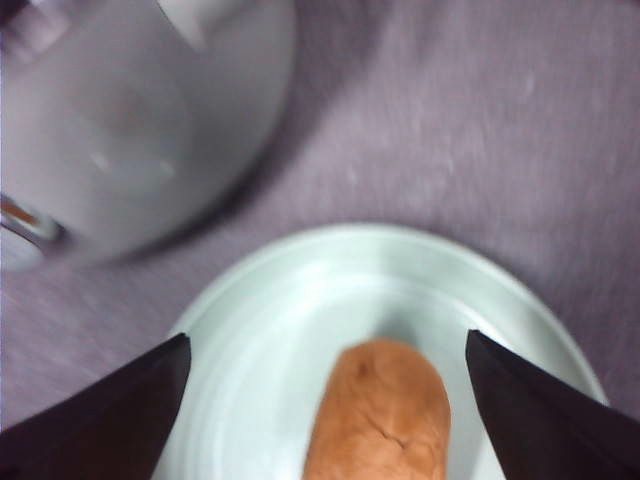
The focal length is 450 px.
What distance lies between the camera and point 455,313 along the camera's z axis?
21.1cm

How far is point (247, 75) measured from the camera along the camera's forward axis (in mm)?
207

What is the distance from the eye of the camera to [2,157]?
162mm

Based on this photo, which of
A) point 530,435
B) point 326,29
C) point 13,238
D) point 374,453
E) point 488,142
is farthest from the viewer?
point 326,29

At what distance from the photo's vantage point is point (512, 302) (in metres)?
0.19

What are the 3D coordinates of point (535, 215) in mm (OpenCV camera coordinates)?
(103, -12, 226)

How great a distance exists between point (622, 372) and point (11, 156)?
0.26 meters

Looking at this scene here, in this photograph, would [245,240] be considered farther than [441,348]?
Yes

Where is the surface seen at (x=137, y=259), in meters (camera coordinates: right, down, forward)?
(-0.113, 0.012, 0.268)

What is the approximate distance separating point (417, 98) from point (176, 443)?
222mm

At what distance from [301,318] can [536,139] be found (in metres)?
0.15

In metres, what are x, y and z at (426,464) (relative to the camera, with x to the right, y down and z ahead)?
(0.032, 0.075, 0.151)

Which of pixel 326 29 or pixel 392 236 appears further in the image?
pixel 326 29

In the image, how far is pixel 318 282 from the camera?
227mm

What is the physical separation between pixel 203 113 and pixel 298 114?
0.303 feet

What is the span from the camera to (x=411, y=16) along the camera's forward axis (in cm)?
28.6

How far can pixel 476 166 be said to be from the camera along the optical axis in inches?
9.52

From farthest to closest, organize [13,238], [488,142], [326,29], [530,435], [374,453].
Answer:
[326,29], [488,142], [13,238], [374,453], [530,435]

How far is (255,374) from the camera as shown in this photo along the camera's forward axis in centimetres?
22.3

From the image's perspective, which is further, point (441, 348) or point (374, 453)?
point (441, 348)

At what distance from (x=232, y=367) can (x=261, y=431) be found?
33mm

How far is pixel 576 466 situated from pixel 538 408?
1.2 centimetres

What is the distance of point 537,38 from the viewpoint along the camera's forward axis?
0.26m
